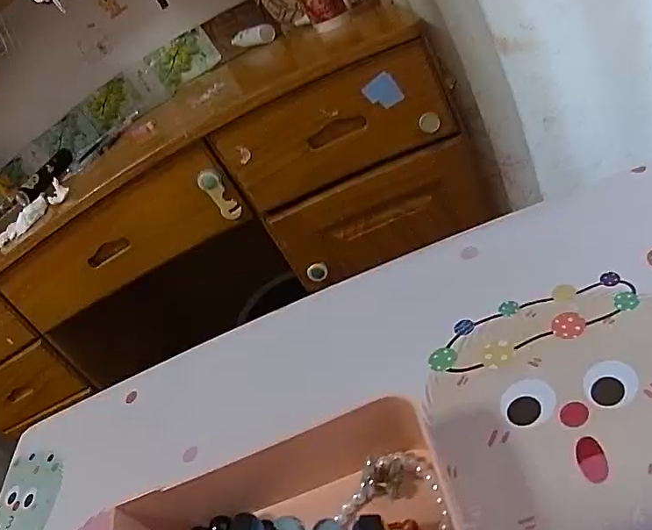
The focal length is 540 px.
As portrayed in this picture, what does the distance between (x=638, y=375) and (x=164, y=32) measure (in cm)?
122.9

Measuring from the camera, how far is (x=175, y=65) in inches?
47.42

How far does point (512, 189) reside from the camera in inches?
27.08

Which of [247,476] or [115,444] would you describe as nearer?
[247,476]

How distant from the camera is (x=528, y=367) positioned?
27.3 cm

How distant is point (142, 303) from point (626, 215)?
114.7 centimetres

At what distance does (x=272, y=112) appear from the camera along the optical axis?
74.7cm

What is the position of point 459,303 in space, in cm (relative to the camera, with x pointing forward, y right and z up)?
(33.6, 8.5, -2.2)

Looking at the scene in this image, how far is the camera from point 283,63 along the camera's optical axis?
0.81 meters

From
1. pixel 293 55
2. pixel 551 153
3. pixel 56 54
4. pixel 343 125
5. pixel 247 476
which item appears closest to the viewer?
pixel 247 476

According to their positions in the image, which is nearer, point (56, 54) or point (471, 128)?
point (471, 128)

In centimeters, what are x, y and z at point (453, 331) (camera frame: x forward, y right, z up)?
(32.0, 7.8, -3.9)

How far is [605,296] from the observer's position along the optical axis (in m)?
0.29

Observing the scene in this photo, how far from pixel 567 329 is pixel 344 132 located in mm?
552

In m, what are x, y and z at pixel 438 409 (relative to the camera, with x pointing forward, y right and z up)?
(0.280, 0.062, -0.077)

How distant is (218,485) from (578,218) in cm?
29.2

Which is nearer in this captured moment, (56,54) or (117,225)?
(117,225)

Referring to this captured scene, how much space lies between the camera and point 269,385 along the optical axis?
0.36 meters

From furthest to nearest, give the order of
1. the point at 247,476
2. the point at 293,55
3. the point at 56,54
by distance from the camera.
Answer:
1. the point at 56,54
2. the point at 293,55
3. the point at 247,476

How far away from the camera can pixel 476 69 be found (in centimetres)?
56.8

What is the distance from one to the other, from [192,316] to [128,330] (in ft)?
0.69

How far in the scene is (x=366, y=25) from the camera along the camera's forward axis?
80.0 cm

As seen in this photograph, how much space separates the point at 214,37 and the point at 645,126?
103.0cm
